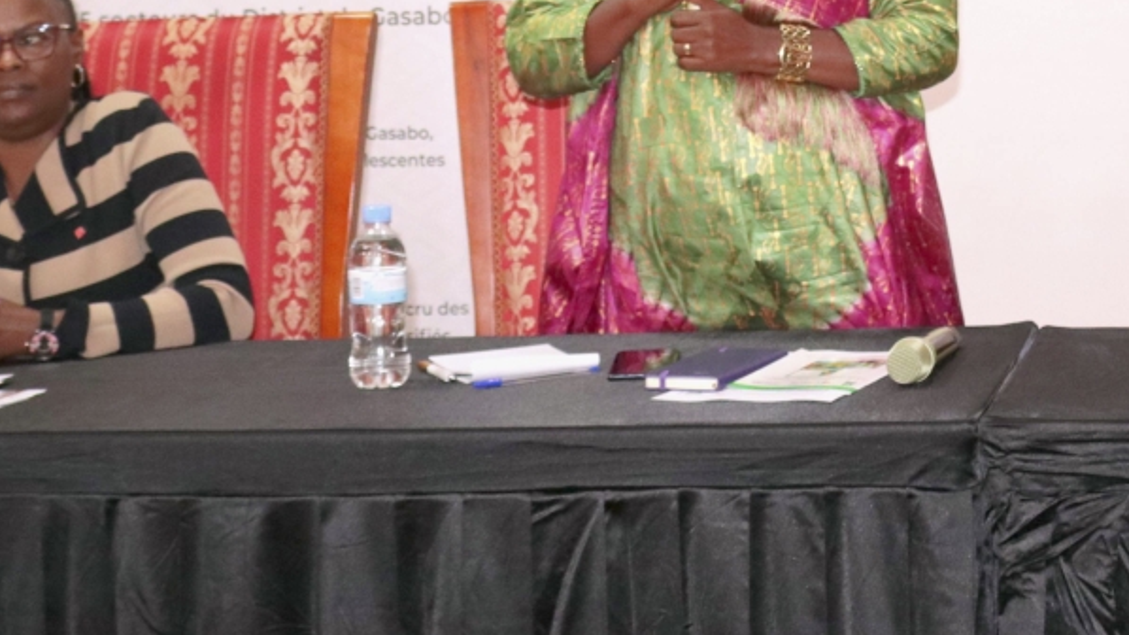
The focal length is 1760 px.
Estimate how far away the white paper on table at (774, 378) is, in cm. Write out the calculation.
Endpoints: (656, 400), (886, 353)
True span ≈ 24.6 cm
Span in pixels = √((886 - 656)² + (400 - 353)²) = 235 px
Depth = focal length × true span / span in pixels = 1760 × 24.6 / 235 = 184.2 cm
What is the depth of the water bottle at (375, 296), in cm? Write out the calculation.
Endpoints: (377, 205), (379, 389)
True span ≈ 21.8 cm
Span in pixels = √((379 - 377)² + (389 - 205)²) = 184 px
Depth = focal length × true span / span in pixels = 1760 × 21.8 / 184 = 208.5 cm
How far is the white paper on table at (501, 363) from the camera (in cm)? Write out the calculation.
Endpoints: (427, 372), (599, 353)
True span ≈ 19.8 cm
Span in pixels = √((599 - 427)² + (372 - 353)²) = 173 px
Depth = focal length × true span / span in pixels = 1760 × 19.8 / 173 = 201.4 cm
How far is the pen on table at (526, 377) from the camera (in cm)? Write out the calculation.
Endpoints: (469, 385), (599, 366)
True span ≈ 14.6 cm
Span in pixels = √((599 - 469)² + (385 - 366)²) = 131 px
Depth = focal length × true span / span in pixels = 1760 × 14.6 / 131 = 196.2 cm
